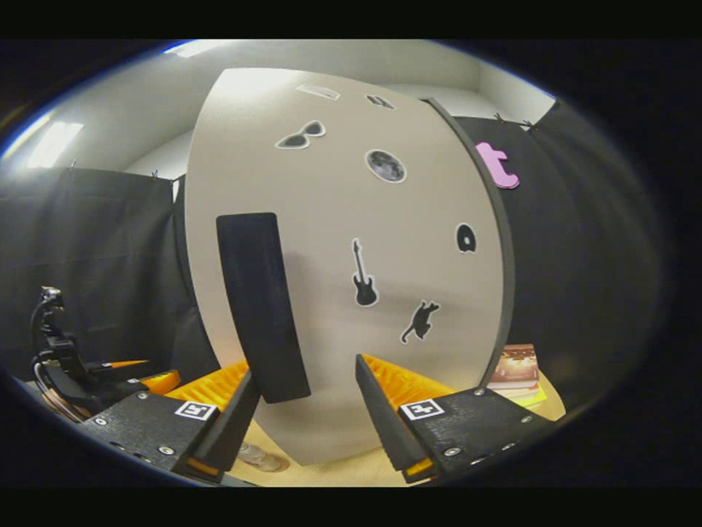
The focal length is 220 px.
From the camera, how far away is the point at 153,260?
0.46 m

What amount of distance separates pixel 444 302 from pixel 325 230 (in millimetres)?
114

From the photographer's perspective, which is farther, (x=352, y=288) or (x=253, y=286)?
(x=352, y=288)

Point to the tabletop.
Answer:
(338, 473)

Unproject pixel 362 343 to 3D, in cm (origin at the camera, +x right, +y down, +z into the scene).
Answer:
(1.0, 6.4, 15.0)

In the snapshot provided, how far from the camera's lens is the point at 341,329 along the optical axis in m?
0.15

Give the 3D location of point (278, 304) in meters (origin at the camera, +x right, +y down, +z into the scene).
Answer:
(-0.038, 0.024, 0.110)

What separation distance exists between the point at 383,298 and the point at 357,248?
0.04 m

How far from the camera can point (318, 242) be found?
0.469 ft

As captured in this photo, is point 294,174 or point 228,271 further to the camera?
point 294,174

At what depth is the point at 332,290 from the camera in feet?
0.47

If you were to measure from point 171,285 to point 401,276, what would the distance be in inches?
27.39

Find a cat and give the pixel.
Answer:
[420, 322]

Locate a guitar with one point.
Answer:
[362,284]

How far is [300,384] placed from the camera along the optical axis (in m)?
0.12

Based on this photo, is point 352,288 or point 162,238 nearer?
point 352,288

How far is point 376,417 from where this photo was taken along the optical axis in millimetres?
79

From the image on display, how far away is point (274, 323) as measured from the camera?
10.9 centimetres

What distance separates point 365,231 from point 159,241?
2.306 feet

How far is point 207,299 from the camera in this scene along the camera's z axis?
0.12 metres
